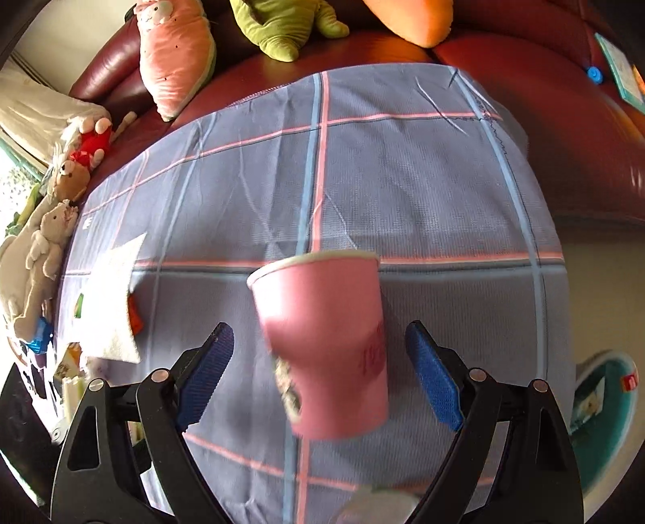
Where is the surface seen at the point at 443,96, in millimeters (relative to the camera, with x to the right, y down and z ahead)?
(131, -172, 194)

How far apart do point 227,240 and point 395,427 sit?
0.641 feet

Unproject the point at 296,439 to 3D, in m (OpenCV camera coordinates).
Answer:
(-0.015, 0.123, 0.137)

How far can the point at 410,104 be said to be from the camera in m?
0.202

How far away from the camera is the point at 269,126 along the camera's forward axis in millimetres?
248

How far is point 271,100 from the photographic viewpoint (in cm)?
26.7

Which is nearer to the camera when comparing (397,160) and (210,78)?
(397,160)

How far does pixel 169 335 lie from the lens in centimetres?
19.5

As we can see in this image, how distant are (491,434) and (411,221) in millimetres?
144

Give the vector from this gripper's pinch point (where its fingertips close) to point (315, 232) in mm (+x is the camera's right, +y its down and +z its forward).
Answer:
(-3, -57, 54)

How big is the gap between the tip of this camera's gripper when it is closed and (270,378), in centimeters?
6.5

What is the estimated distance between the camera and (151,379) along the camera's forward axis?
0.212 ft

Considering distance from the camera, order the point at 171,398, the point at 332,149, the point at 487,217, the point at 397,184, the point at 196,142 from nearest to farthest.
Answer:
the point at 171,398 < the point at 487,217 < the point at 397,184 < the point at 332,149 < the point at 196,142

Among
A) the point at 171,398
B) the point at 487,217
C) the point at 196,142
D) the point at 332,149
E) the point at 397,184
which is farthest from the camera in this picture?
the point at 196,142

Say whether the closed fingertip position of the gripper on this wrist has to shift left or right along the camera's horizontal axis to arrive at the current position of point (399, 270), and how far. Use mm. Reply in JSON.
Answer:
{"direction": "right", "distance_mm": 51}

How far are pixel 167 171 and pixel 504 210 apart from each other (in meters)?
0.393

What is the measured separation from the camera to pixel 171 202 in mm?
258

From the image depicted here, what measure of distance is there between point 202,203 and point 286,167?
0.323ft

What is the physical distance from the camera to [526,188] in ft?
0.465

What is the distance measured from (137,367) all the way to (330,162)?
0.288m

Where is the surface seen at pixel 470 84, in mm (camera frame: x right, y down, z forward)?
(173, -200, 188)

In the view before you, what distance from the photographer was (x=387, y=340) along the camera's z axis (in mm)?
143

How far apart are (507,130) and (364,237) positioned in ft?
0.607

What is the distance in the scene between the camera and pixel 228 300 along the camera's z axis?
18.7cm

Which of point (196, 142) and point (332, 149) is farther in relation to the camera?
point (196, 142)

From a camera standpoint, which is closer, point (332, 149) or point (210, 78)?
point (332, 149)

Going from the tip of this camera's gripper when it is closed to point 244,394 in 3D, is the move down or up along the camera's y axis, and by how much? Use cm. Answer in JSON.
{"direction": "down", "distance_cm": 6.3}
